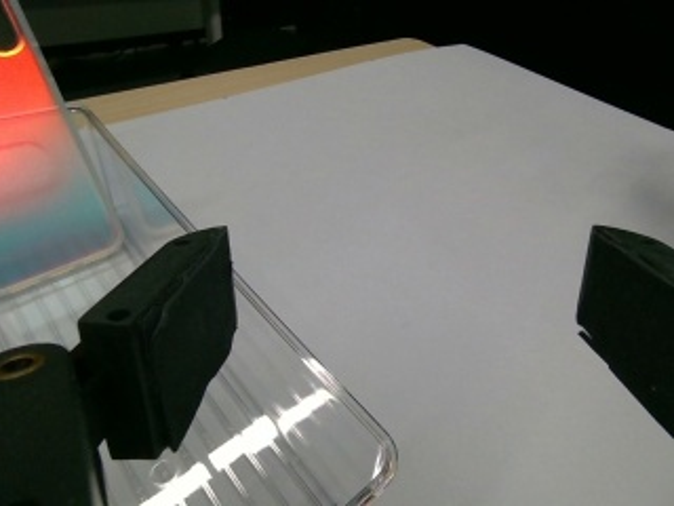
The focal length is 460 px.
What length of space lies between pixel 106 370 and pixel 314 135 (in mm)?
363

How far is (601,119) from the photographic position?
510mm

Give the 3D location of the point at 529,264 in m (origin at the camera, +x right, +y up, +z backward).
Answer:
(0.135, -0.008, -0.309)

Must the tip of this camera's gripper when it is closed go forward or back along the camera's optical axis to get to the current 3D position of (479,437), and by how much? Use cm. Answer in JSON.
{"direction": "forward", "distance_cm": 10.3}

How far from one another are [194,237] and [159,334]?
1.23 inches

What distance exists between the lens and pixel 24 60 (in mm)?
247

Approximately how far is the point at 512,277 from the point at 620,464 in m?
0.126

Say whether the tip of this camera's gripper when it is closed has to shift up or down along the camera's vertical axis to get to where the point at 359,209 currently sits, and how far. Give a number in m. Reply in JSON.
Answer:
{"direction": "up", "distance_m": 0.034}

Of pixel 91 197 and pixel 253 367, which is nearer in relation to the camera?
pixel 253 367

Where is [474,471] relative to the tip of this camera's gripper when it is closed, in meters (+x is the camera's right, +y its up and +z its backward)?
(0.043, -0.097, -0.092)

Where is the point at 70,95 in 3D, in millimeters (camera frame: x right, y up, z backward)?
(-971, 577, -1762)

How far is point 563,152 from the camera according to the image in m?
0.438

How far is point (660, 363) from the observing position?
0.073m

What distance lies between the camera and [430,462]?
0.667 ft

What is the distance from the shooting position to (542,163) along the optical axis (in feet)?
1.368

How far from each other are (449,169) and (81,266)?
0.928 ft

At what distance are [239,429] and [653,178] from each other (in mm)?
436

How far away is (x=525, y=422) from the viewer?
0.723 feet

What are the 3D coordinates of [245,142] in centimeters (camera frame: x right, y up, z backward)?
(-7.7, 9.4, -39.6)

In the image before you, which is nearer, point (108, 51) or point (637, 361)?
point (637, 361)

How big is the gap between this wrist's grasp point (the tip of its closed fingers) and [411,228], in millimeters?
222

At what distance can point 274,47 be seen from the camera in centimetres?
114.6

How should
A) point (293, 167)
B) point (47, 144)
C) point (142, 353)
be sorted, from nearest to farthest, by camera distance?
point (142, 353) → point (47, 144) → point (293, 167)

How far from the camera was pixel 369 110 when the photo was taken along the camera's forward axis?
46.1 centimetres

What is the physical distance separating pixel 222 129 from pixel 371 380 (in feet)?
0.894

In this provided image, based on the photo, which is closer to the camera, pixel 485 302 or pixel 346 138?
pixel 485 302

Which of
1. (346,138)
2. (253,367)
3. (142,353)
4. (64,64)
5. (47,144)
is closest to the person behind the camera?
(142,353)
